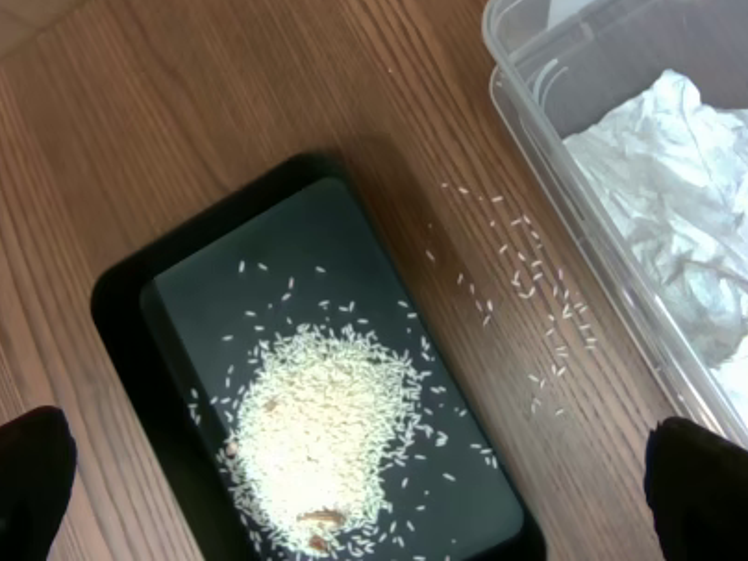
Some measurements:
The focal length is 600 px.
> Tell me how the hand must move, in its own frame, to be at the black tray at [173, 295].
left: 129 millimetres, down: 148 millimetres and forward: 277 millimetres
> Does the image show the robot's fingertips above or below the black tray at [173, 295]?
below
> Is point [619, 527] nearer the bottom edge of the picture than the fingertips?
yep
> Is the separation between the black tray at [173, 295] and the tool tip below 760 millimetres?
yep
